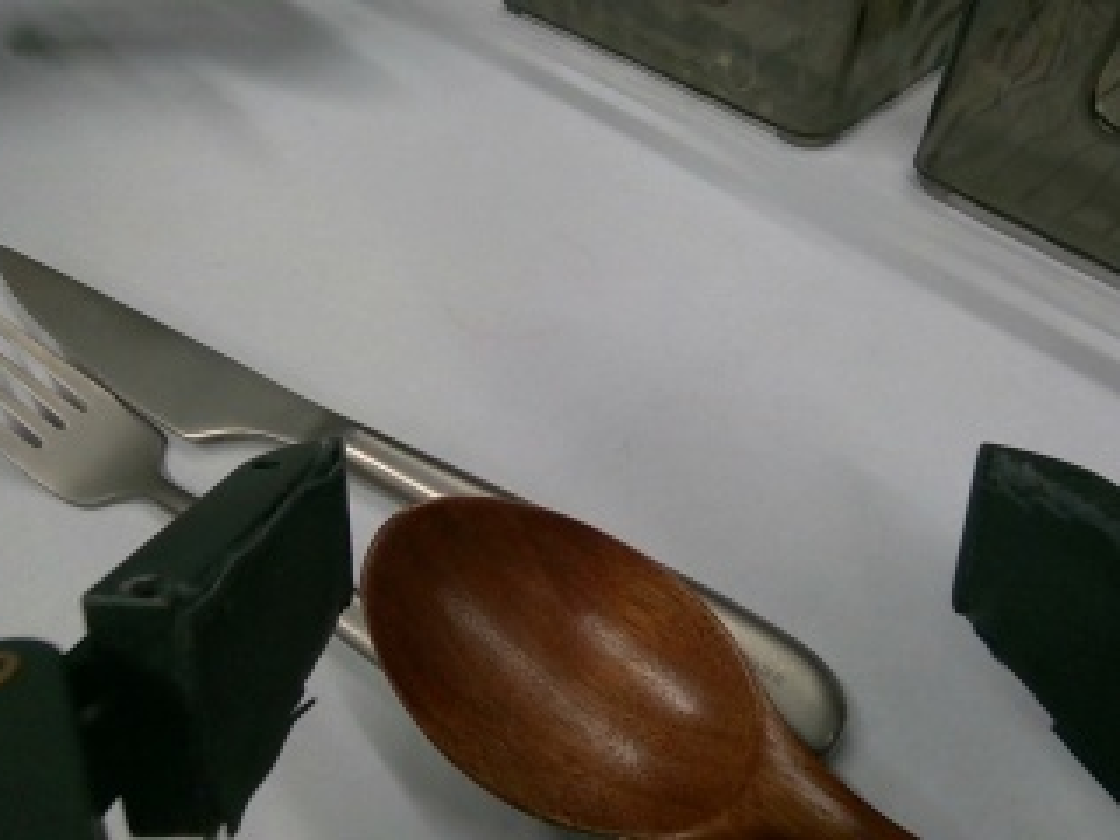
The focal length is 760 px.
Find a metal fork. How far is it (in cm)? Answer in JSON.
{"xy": [75, 439], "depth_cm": 16.3}
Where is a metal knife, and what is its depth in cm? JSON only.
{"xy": [215, 400], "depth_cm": 16.6}
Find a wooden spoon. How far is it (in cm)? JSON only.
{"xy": [568, 673], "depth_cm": 11.2}
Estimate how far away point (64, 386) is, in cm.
17.6
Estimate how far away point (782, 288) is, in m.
0.18
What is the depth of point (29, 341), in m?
0.19
